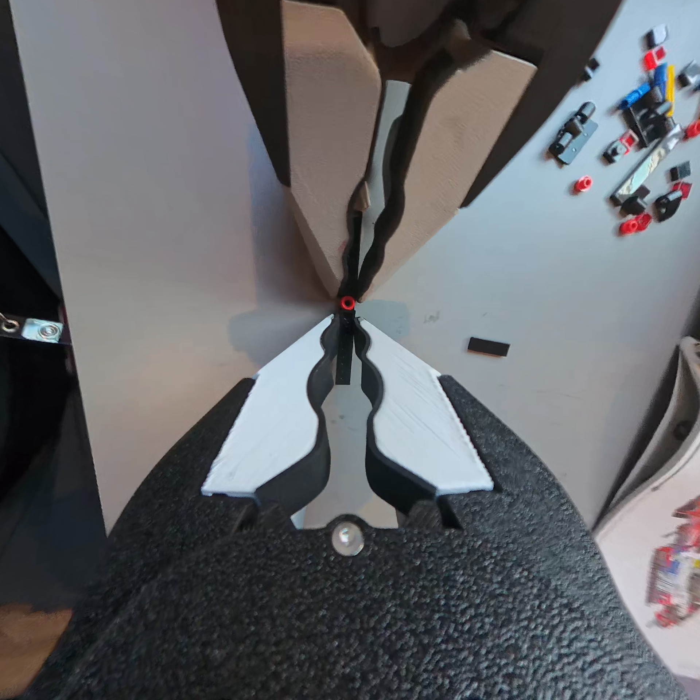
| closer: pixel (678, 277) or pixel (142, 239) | Pixel (142, 239). |
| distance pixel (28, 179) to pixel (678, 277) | 434 millimeters. |
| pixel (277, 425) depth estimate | 78 millimeters. |
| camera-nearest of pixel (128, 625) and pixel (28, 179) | Pixel (128, 625). |
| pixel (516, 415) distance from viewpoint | 186 millimeters. |
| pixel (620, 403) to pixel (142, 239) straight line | 295 millimeters. |
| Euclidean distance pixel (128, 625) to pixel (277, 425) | 43 millimeters. |
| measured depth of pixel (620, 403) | 193 millimeters. |
